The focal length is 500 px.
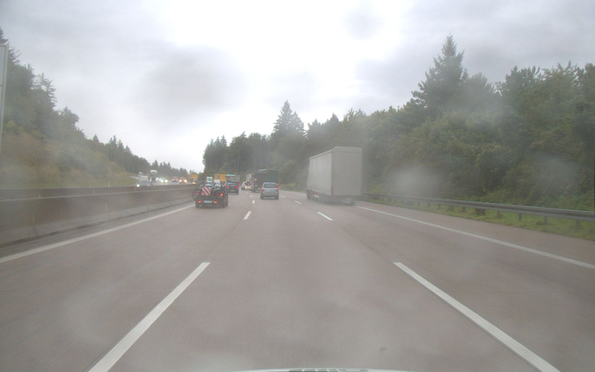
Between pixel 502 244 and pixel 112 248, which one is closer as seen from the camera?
pixel 112 248

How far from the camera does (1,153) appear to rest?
13532 mm

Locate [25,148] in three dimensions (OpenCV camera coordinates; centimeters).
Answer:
(-772, -91, 1396)

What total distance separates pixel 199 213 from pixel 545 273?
21.8 meters

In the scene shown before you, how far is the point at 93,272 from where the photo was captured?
881 centimetres

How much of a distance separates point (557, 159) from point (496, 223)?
8.11m

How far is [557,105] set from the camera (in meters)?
30.4

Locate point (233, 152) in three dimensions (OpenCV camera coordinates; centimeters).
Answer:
(-391, -166, 2860)

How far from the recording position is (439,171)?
45.0 metres

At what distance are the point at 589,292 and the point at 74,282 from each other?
791 cm

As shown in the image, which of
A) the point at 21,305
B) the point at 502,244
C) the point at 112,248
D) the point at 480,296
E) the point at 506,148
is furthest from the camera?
the point at 506,148

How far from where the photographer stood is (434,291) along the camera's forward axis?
732 cm

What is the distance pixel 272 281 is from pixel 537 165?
2384cm

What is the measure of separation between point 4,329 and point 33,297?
1694 mm

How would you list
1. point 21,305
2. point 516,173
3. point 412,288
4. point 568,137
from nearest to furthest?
point 21,305, point 412,288, point 568,137, point 516,173

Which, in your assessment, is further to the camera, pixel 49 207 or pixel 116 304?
pixel 49 207

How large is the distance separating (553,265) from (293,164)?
2751cm

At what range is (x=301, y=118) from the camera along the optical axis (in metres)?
36.4

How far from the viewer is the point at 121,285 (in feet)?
25.6

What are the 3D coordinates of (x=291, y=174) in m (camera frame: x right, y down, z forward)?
(-0.77, -0.61, 36.60)

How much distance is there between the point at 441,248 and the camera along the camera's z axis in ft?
40.8

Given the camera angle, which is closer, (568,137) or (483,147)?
(568,137)

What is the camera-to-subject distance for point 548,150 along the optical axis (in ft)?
90.2
